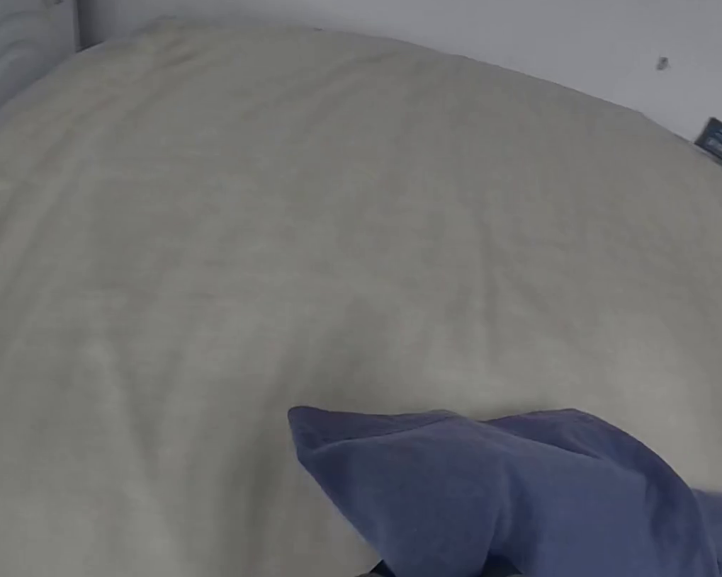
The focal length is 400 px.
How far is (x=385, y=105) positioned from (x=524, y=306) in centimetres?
35.5

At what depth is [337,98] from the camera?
517 mm

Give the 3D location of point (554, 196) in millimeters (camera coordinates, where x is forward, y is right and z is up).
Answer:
(407, 206, 111)

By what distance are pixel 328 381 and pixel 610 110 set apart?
0.98m

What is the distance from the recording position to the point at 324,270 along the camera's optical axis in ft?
0.95

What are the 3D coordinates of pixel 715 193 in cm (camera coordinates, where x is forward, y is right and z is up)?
(58.5, 67.9, 24.3)

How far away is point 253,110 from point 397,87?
0.746 ft

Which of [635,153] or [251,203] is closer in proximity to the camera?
[251,203]

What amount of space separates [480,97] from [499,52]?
0.43 m

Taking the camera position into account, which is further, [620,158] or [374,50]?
[374,50]

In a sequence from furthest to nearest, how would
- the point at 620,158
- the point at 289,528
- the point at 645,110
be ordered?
the point at 645,110, the point at 620,158, the point at 289,528

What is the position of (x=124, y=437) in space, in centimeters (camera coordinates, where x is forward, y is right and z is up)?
(19.8, -14.0, -7.5)

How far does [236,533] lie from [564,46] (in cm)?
114.9

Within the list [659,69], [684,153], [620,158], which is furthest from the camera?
[659,69]

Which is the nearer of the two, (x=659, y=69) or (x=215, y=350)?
(x=215, y=350)

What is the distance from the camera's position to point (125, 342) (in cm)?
24.1

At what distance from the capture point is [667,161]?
63.0 cm

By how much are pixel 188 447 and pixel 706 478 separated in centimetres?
35.7

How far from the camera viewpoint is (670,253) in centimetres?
38.2

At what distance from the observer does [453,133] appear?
18.73 inches

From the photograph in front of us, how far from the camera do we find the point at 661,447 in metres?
0.21

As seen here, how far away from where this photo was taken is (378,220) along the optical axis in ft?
1.10

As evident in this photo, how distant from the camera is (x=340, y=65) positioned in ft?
2.09
